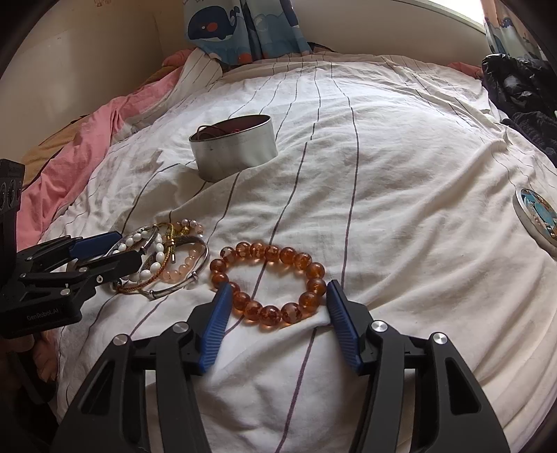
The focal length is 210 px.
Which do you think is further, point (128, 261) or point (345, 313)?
point (128, 261)

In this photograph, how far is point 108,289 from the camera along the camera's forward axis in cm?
12.9

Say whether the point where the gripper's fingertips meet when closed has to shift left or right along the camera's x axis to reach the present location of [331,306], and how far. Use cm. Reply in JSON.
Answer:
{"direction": "right", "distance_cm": 2.6}

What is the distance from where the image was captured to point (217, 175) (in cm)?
20.9

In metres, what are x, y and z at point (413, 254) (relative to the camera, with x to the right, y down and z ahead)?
(0.086, 0.013, 0.118)

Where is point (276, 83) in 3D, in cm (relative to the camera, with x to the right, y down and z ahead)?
(-0.9, -45.5, 53.4)

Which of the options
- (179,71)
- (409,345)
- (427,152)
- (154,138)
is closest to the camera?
(409,345)

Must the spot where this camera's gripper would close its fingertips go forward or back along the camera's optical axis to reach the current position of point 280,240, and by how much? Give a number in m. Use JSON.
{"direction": "forward", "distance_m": 0.027}

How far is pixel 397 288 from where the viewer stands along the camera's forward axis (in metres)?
0.108

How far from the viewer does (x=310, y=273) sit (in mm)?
129

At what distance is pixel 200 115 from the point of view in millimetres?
381

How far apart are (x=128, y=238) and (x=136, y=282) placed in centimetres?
6.1

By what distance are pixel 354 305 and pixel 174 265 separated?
0.434 ft

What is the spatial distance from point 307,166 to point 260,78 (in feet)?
2.170

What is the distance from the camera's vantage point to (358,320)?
0.083 m

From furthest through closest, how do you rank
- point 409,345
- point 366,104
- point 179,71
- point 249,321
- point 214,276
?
1. point 179,71
2. point 366,104
3. point 214,276
4. point 249,321
5. point 409,345

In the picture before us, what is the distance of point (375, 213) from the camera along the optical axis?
15.2 centimetres

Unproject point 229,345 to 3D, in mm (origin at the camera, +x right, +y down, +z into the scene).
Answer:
(-26, 57, 97)

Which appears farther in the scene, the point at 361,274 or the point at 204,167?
the point at 204,167

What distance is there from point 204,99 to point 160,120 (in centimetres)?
16.4

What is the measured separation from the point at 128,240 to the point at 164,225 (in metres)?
0.043

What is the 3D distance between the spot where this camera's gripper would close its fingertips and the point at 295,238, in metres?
0.043

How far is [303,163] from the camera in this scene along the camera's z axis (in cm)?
19.6

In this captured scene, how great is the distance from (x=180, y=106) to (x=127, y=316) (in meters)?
0.685

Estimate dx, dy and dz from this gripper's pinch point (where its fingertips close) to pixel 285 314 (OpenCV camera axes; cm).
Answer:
(0.2, 0.7, -1.9)

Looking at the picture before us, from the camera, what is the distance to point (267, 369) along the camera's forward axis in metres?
0.088

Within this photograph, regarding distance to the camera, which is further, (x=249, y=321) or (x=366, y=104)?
(x=366, y=104)
